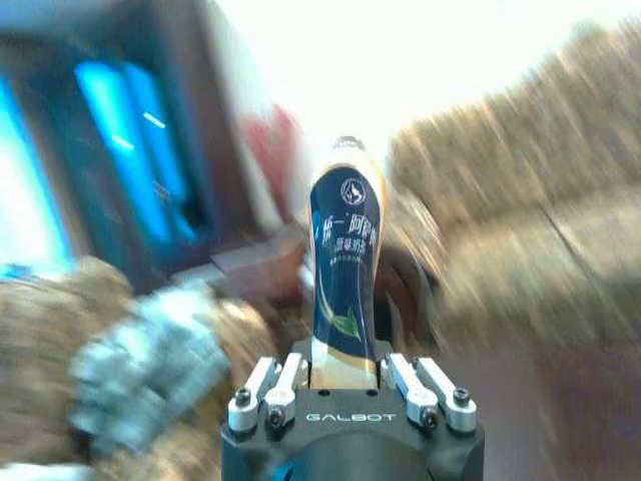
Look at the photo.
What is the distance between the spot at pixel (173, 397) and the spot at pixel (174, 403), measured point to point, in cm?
1.0 cm

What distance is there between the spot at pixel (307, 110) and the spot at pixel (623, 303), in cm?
138.3 cm

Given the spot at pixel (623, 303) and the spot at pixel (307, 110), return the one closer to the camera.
the spot at pixel (623, 303)

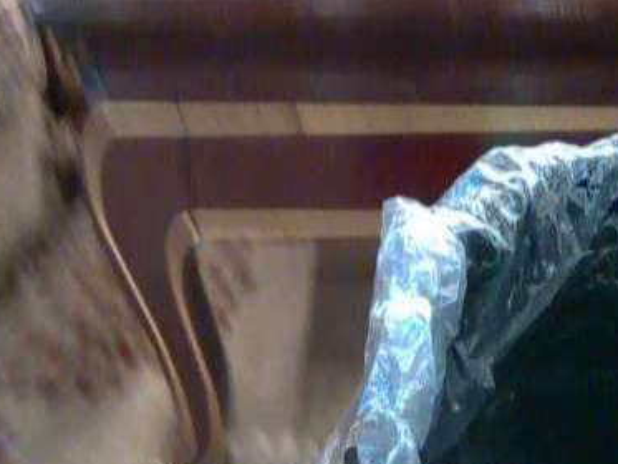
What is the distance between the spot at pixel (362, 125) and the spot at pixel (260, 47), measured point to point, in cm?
11.7 cm

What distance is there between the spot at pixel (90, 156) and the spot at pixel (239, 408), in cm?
41.2 cm

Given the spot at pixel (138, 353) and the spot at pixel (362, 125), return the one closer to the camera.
the spot at pixel (362, 125)

